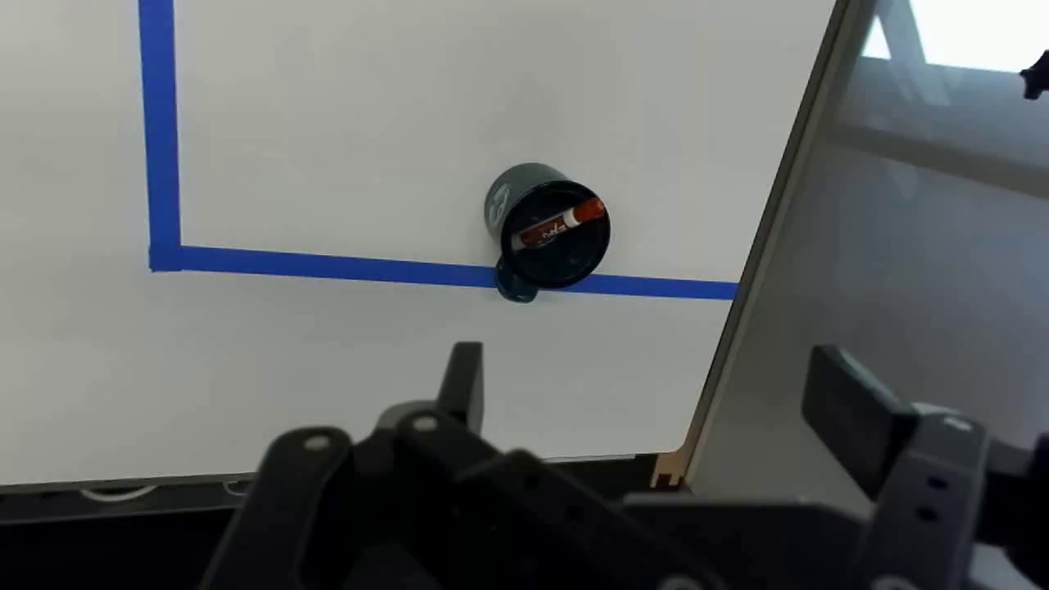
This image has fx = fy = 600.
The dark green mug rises 4in from the table.
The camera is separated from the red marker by 22in.
